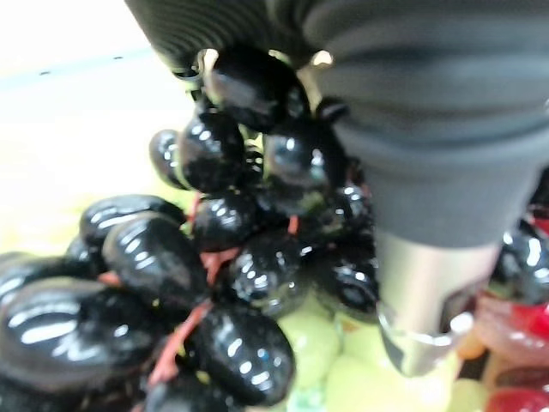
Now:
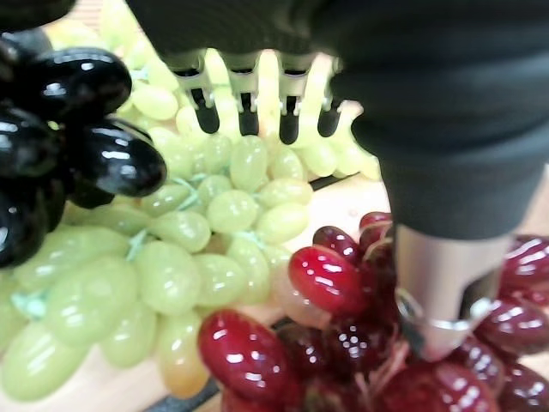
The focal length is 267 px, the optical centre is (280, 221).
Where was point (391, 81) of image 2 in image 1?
on the gripper
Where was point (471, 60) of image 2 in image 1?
on the gripper
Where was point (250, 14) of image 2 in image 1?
on the gripper
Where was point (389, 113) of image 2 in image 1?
on the gripper
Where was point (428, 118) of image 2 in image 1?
on the gripper
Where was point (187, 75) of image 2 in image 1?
on the gripper
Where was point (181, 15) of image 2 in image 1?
on the gripper
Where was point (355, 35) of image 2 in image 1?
on the gripper
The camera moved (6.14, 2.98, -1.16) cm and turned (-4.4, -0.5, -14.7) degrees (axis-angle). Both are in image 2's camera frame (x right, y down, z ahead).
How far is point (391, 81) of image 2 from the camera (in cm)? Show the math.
Same point in image 1: it moves with the camera, so can't triangulate
Depth by eye: about 4.8 cm
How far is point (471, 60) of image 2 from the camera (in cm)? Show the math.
Same point in image 1: it moves with the camera, so can't triangulate
Depth by eye: about 4.1 cm
